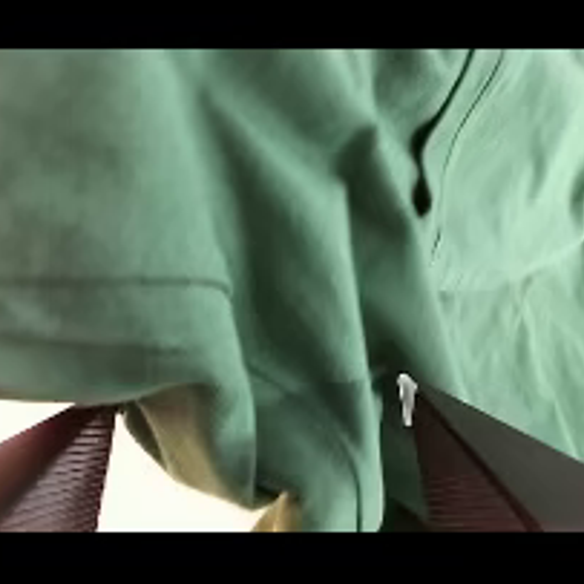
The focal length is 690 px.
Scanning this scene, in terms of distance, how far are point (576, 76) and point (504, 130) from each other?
2.09 inches

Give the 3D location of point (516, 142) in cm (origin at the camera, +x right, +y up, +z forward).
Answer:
(9.7, 6.5, 30.5)

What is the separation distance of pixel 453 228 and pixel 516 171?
0.05 m

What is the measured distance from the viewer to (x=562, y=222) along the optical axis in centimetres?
35.5

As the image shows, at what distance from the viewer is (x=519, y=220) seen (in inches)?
12.64

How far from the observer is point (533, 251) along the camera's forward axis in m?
0.34

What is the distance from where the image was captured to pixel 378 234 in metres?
0.20

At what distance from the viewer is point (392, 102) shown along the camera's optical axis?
237mm

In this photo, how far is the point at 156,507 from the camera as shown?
212mm

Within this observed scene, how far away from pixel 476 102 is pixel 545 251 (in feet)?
0.35

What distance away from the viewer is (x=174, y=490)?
0.22m

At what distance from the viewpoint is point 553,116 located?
1.029ft

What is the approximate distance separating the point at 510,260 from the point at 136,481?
0.20m

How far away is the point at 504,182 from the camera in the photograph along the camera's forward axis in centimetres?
30.9

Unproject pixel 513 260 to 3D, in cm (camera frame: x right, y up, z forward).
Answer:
(10.2, 1.5, 32.5)

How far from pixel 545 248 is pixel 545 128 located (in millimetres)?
63

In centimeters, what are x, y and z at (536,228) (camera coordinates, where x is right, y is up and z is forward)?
(11.6, 3.0, 33.6)
